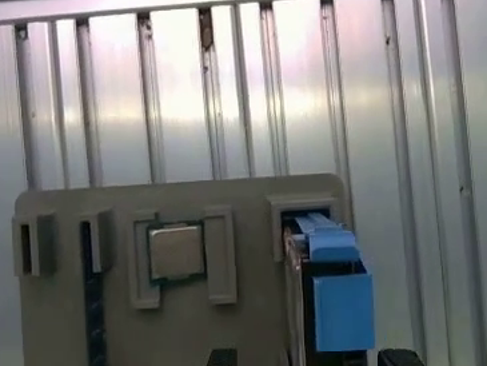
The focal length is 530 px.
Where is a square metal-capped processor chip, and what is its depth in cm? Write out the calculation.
Pixel: (175, 242)
Opposite edges: (174, 225), (178, 279)
Span in pixels = √((178 − 174)² + (279 − 225)²) = 54 px
Actual span ≈ 3.4 cm
Distance from the camera = focal length × actual span ÷ span in pixels = 530 × 3.4 ÷ 54 = 33.4 cm
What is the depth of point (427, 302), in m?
0.344
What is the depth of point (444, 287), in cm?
34.6
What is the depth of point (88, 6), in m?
0.344
